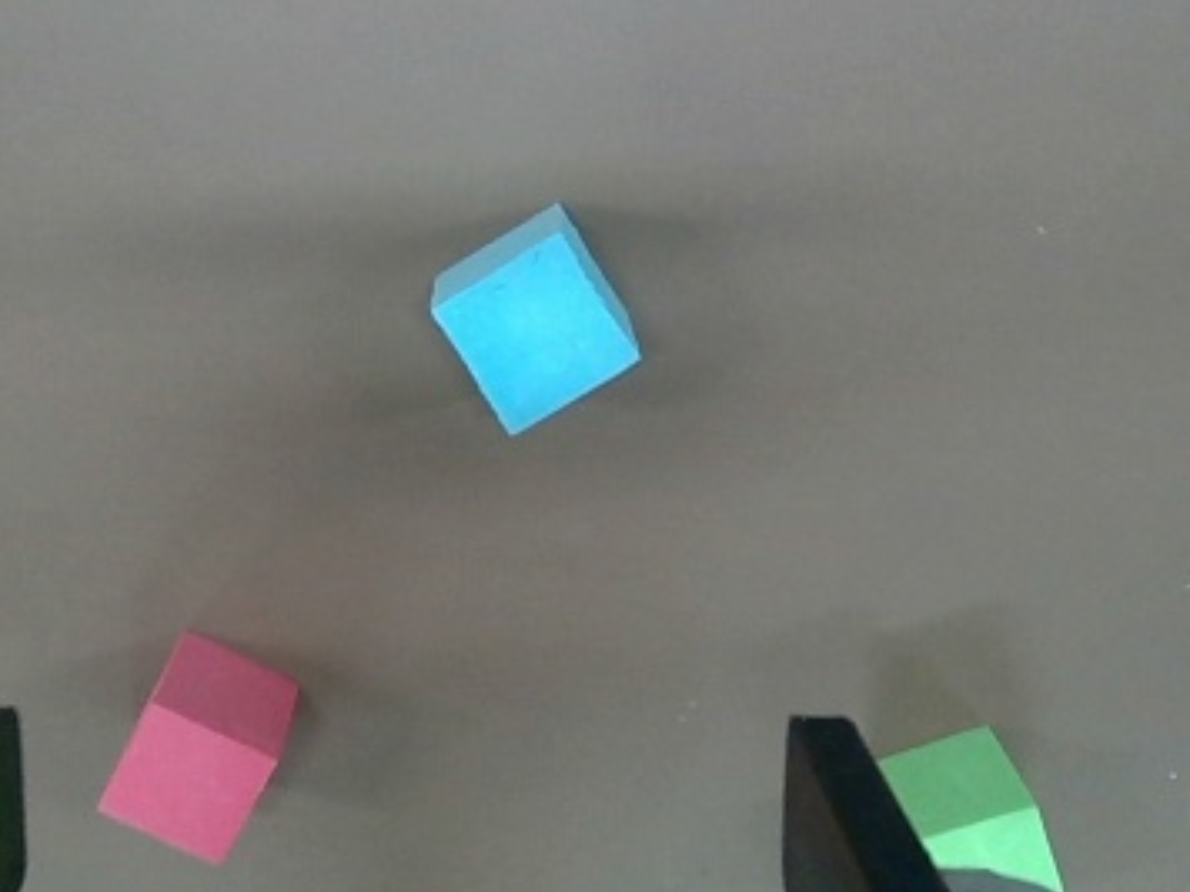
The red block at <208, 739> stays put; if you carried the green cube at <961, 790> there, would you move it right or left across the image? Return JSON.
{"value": "left"}
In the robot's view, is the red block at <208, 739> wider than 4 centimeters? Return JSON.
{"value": true}
